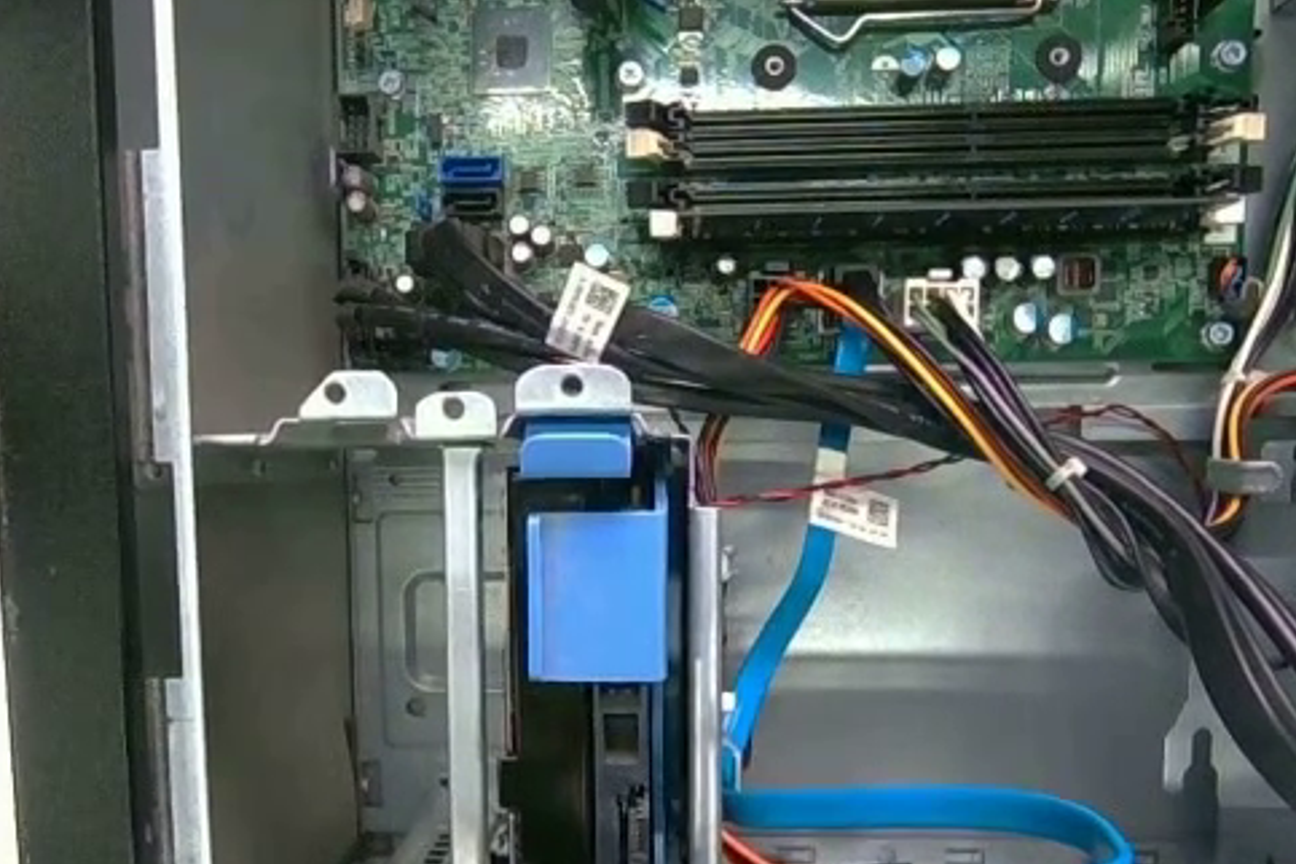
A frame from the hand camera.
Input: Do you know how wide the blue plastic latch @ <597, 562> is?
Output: Width-wise, the blue plastic latch @ <597, 562> comes in at 21 mm.
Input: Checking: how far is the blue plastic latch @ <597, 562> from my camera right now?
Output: From where the picture was taken, the blue plastic latch @ <597, 562> is about 162 mm away.
